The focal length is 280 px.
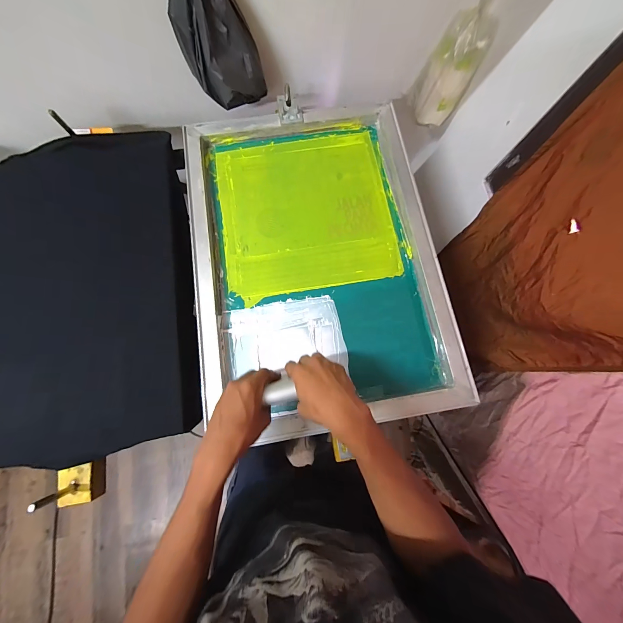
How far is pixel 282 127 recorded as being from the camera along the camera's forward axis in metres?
0.622

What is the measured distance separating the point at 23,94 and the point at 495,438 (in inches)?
78.09

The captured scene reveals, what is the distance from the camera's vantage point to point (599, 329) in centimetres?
45.1

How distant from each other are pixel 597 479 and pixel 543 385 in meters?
0.175

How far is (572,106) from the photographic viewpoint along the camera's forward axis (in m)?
0.482

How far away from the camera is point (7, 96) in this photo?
1072mm

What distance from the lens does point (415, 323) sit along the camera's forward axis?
1.755 ft

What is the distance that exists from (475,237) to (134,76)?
1.021 m

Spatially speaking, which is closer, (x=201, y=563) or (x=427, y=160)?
(x=201, y=563)

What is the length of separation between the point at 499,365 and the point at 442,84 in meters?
0.704

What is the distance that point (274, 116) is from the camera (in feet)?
2.037

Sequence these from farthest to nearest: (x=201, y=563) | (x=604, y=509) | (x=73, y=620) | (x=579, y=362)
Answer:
1. (x=73, y=620)
2. (x=579, y=362)
3. (x=604, y=509)
4. (x=201, y=563)

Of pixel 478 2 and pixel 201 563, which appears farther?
pixel 478 2

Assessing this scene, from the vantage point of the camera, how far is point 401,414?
1.538ft

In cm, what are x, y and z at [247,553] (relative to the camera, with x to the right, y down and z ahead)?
(-8.3, 31.4, 36.3)

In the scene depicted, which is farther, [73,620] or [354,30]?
[73,620]

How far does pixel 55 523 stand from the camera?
117.7 cm

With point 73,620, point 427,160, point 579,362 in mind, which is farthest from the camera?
point 73,620

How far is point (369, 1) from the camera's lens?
598 millimetres

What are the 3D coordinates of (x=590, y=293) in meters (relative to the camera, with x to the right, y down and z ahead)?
(0.462, -0.030, 0.463)

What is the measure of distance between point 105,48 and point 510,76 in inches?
38.26

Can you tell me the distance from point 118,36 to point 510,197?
103.1 cm

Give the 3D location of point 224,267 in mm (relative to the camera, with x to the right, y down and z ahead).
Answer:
(-173, -87, 558)
